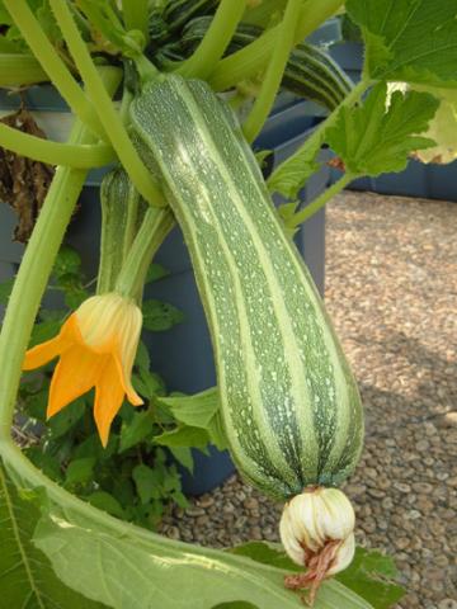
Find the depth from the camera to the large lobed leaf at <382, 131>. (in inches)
37.2
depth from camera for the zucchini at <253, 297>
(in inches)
36.8
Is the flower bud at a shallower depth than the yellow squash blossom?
Yes.
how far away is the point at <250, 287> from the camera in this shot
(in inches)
36.9
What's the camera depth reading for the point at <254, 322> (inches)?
36.3
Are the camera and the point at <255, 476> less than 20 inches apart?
No.
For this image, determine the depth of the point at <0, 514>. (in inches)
36.9
